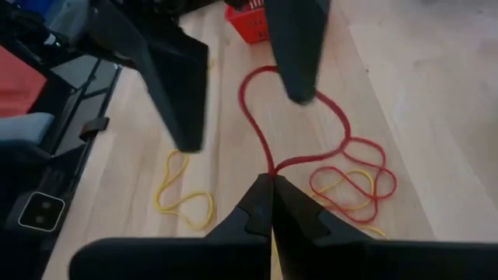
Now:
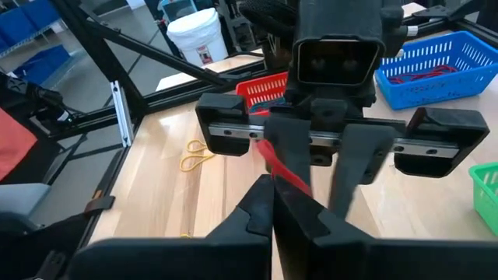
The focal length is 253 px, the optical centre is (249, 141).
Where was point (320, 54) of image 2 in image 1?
moved
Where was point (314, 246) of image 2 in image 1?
on the gripper
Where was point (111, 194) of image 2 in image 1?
[105, 115]
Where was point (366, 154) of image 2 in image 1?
moved
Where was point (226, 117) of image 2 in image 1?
moved
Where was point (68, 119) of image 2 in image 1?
[56, 43]
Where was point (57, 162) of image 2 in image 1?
[71, 101]
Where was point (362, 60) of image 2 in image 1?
moved
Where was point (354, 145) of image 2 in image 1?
moved
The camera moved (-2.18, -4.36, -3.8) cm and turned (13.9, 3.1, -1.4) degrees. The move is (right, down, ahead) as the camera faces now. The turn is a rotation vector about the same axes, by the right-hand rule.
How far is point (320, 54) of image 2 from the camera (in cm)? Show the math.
Same point in image 1: it moved, so can't triangulate
Depth: about 14.8 cm
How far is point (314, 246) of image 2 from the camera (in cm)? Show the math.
Same point in image 1: it moves with the camera, so can't triangulate
Depth: about 5.8 cm
